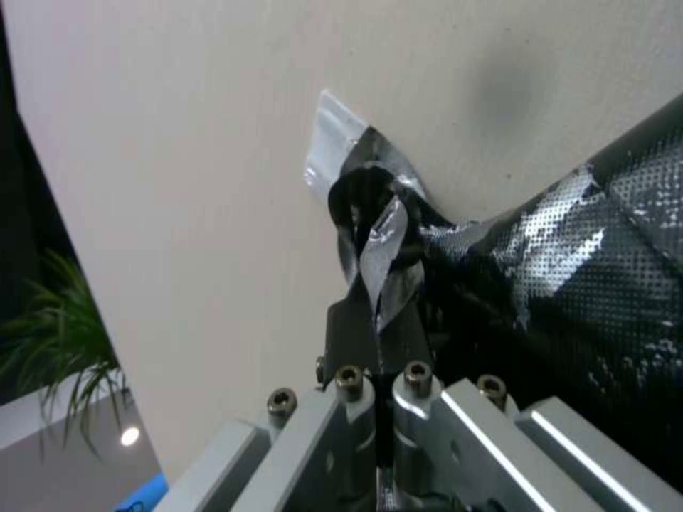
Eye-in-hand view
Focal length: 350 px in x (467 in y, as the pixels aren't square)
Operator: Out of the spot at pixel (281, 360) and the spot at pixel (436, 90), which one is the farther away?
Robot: the spot at pixel (281, 360)
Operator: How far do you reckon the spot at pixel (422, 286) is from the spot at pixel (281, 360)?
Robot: ~166 mm
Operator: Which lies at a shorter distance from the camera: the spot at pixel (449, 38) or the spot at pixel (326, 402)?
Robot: the spot at pixel (326, 402)
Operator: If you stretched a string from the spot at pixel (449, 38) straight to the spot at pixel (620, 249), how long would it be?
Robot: ~85 mm
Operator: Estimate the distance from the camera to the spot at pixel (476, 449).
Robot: ~69 mm
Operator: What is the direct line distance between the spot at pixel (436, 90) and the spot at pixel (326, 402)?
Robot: ~105 mm
